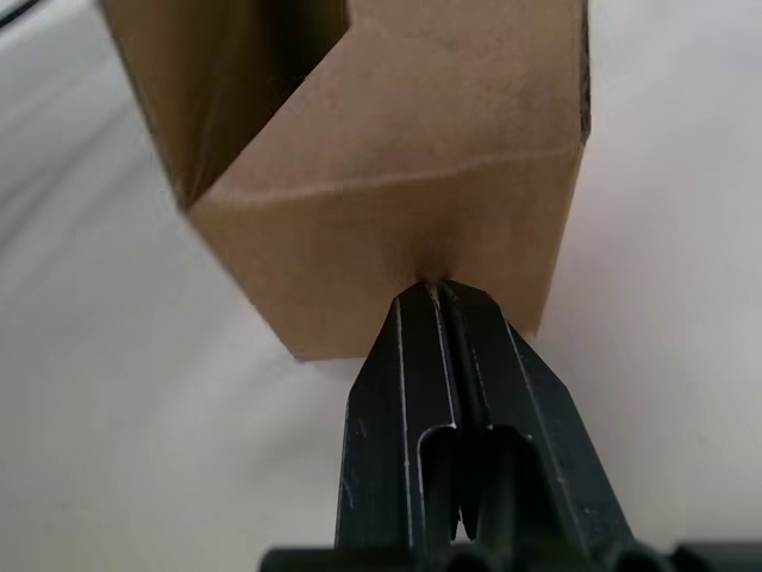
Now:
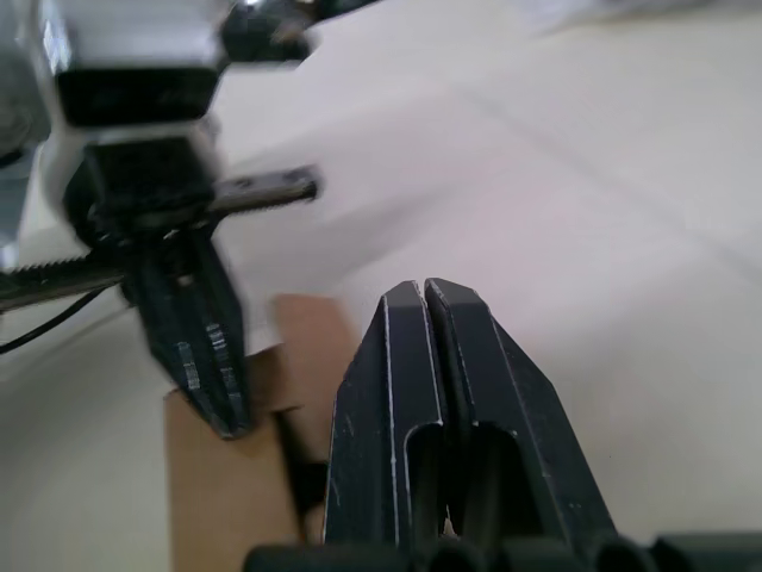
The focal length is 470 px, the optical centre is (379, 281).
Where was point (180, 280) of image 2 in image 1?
moved
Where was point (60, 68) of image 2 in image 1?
out of view
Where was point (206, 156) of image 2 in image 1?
out of view
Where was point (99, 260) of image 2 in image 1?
out of view
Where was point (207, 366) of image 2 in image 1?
moved
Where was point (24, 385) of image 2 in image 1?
out of view
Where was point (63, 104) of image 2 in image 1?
out of view
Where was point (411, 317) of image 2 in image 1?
on the gripper
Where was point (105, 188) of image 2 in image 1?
out of view
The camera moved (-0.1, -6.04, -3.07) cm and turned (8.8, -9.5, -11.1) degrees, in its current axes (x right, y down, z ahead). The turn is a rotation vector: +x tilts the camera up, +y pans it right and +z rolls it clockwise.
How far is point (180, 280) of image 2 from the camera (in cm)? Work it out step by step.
Match in image 1: it moved, so can't triangulate
Estimated depth: about 15.2 cm
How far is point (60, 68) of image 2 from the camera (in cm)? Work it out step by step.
Match in image 1: out of view, so can't triangulate
Estimated depth: about 11.2 cm
